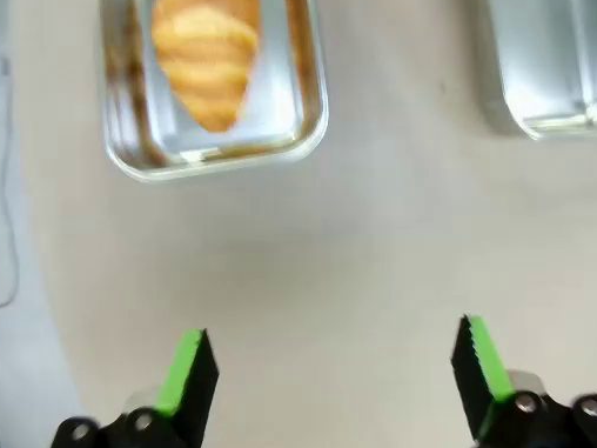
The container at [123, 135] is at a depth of 243 millimeters.
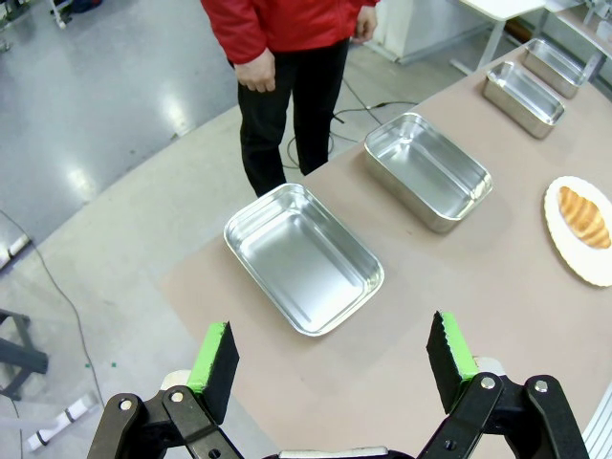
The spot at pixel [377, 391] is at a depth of 385 millimeters.
